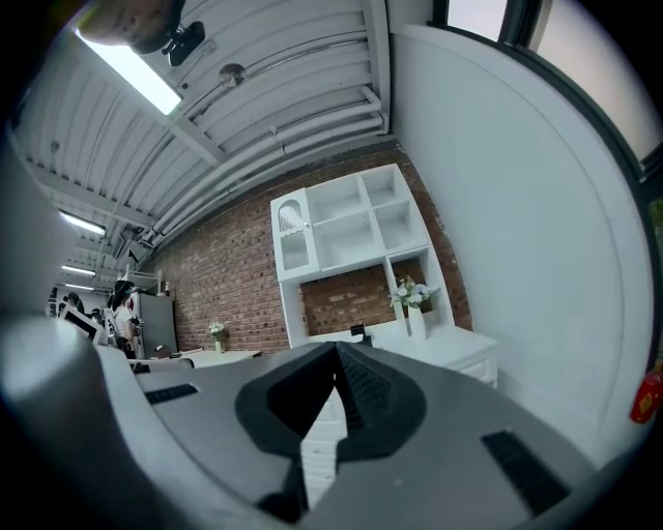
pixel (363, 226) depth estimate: 117.0 centimeters
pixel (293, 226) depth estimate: 104.3 centimeters
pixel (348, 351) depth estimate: 8.9 centimeters
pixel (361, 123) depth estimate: 113.4 centimeters
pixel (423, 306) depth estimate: 100.5 centimeters
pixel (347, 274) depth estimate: 121.9 centimeters
